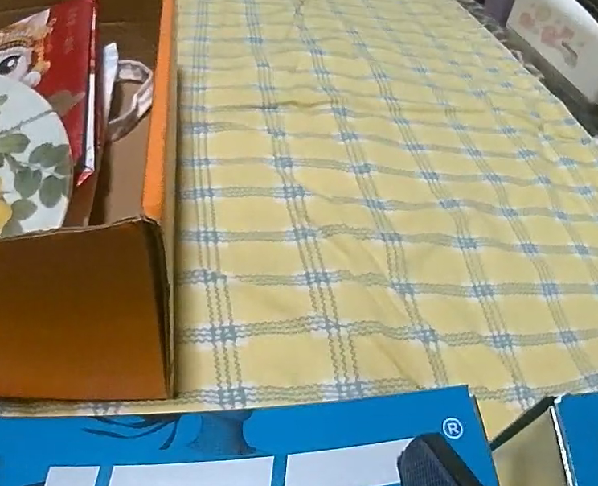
1. For this image, determine the depth of the red booklet.
approximately 23.5 cm
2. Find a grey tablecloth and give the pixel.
not in the image
3. Locate a yellow checked tablecloth with one point.
column 370, row 179
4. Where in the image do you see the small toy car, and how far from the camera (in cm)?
not in view
